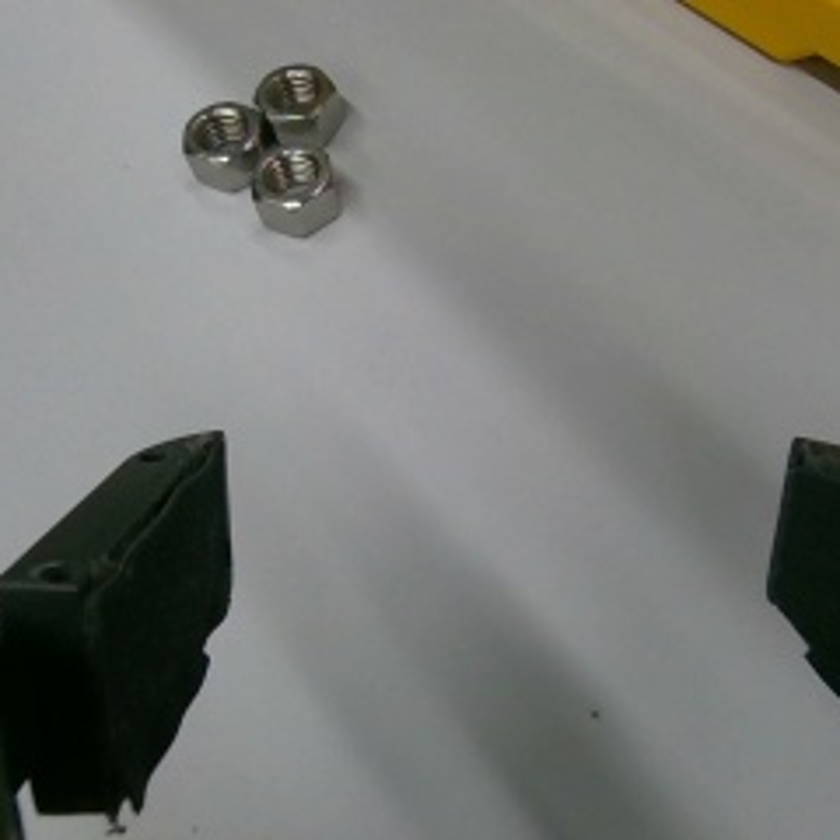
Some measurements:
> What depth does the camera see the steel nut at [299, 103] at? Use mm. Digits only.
212
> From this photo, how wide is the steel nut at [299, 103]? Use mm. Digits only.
20
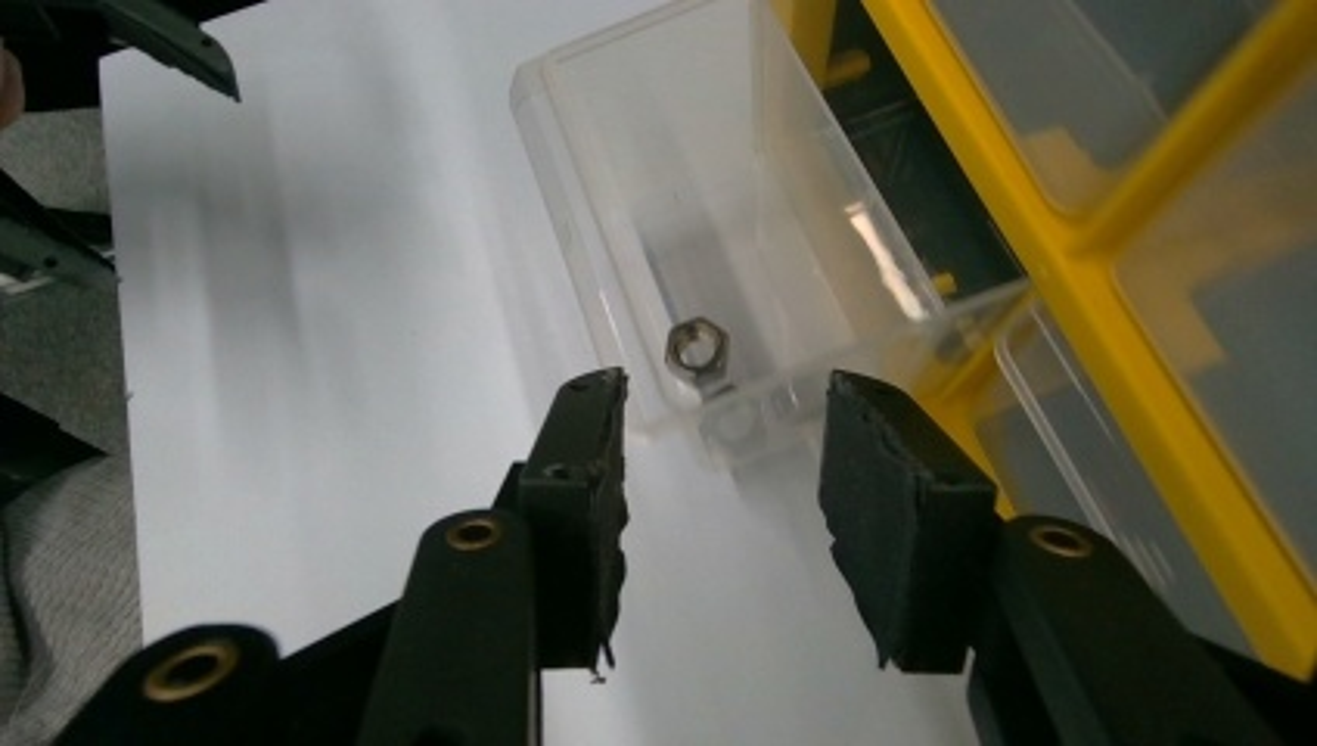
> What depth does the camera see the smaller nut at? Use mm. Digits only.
259
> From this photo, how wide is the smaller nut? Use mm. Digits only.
23
